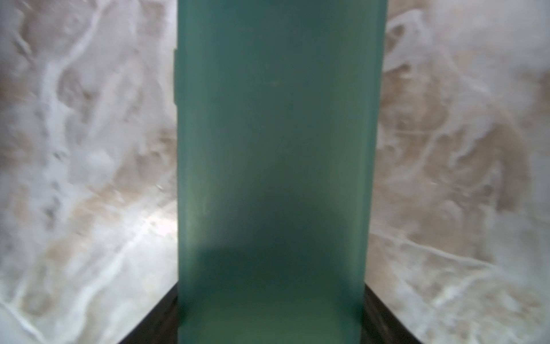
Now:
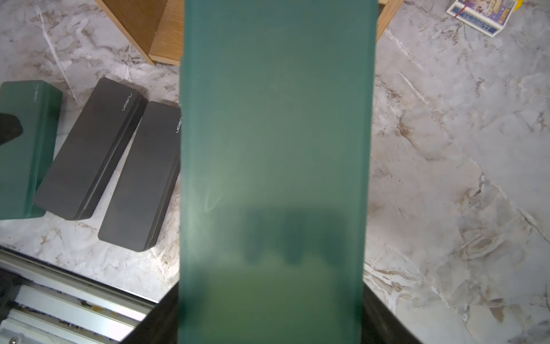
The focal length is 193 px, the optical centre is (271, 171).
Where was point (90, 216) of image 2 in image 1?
out of view
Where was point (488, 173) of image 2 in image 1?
out of view
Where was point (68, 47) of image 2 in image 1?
out of view
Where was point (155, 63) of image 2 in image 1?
out of view
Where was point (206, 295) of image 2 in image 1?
moved
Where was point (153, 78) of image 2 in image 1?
out of view
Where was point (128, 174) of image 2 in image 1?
out of view
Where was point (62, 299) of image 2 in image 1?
out of view
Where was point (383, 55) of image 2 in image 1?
out of view
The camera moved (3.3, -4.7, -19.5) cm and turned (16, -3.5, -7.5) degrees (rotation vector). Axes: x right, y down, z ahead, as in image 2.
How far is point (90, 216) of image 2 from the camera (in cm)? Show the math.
Match in image 1: out of view, so can't triangulate
Depth by eye ≈ 28.6 cm
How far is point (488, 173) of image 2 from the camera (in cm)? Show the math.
Match in image 1: out of view, so can't triangulate
Depth by eye ≈ 29.8 cm
